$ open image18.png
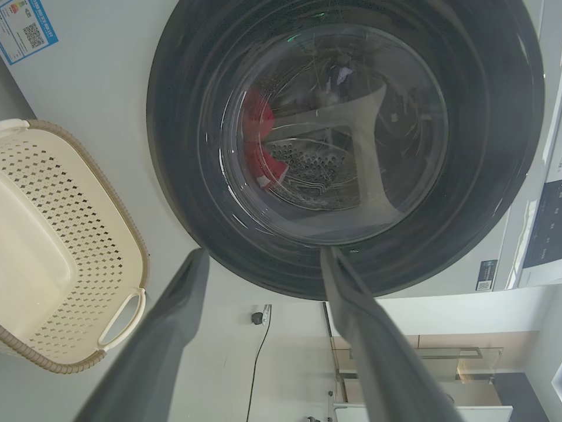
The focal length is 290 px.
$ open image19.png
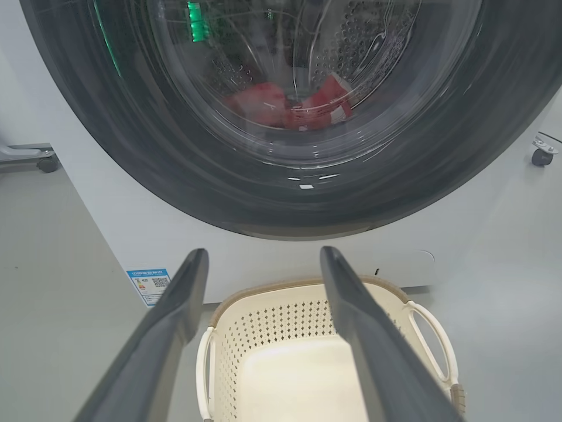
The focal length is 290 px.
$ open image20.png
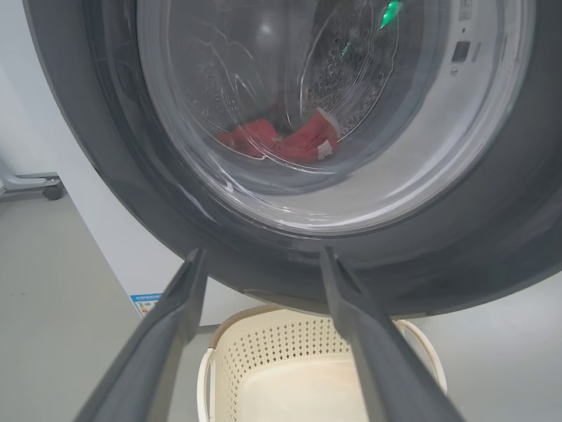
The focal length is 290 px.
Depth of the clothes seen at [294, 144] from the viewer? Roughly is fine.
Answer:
388 mm
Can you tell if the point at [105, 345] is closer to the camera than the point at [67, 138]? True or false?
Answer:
False
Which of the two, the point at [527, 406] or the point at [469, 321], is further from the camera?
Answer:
The point at [469, 321]
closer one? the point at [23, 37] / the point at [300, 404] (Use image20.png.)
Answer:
The point at [23, 37]
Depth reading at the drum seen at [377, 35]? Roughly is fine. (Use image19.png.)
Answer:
328 mm
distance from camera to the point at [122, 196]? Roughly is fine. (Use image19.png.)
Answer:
316 mm
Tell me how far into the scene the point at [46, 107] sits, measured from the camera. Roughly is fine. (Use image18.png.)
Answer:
345 mm
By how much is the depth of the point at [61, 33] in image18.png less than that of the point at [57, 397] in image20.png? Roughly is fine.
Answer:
53 mm
